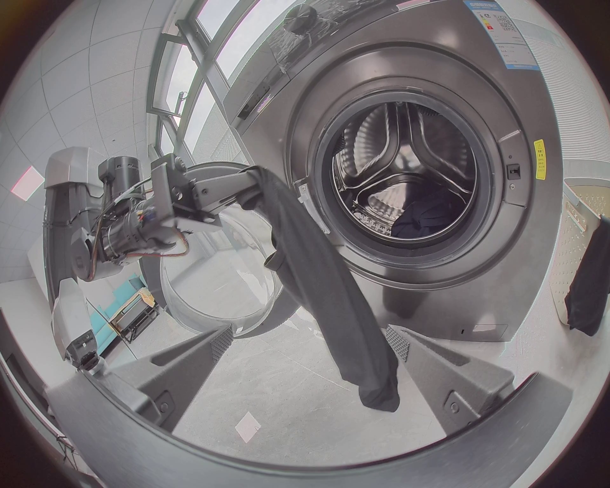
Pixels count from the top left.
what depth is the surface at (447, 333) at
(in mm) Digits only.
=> 333
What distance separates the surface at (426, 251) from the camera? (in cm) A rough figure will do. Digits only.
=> 29
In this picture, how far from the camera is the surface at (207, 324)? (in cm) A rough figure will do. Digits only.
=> 35
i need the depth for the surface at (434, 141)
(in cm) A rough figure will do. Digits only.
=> 34
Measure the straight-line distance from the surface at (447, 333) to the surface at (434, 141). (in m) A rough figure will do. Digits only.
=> 0.54
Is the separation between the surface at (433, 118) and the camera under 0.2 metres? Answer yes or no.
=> no
